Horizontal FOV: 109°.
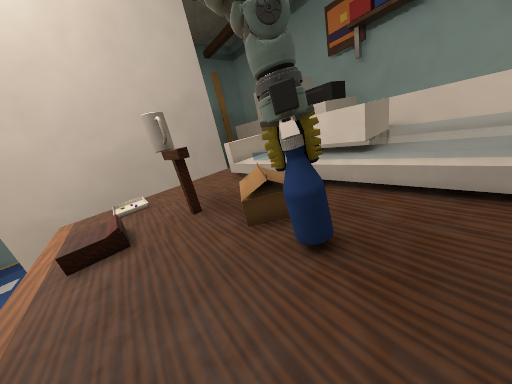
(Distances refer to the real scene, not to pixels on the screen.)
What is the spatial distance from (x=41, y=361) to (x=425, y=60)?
10.481 feet

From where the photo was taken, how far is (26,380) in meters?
0.220

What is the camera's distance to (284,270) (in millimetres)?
294

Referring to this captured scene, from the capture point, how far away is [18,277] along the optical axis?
6.764ft

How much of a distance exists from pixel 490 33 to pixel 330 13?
1618 mm

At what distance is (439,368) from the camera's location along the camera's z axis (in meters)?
0.155

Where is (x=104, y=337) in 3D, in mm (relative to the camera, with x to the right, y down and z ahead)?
(-208, 200, 252)

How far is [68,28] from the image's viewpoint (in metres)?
0.887

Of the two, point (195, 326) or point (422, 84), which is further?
point (422, 84)

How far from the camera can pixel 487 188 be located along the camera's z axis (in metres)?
0.337

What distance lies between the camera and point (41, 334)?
280 millimetres

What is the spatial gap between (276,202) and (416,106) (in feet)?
2.232

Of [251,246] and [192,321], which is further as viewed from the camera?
[251,246]

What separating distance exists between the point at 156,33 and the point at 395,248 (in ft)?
5.134

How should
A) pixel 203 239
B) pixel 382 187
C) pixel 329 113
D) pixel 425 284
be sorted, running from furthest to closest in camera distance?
pixel 329 113, pixel 382 187, pixel 203 239, pixel 425 284

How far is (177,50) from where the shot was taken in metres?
1.190

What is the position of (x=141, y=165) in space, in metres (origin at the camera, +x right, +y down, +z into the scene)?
(-0.715, -0.166, 1.144)

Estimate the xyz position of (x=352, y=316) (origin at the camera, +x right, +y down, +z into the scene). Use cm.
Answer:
(11.0, 14.1, 20.8)

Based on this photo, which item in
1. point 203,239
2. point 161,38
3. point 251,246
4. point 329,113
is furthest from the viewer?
point 161,38

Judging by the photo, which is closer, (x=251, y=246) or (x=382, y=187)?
(x=251, y=246)

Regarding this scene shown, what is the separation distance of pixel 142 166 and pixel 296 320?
4.072 feet

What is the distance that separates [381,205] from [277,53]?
0.374 m

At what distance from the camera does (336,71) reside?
2.663 meters
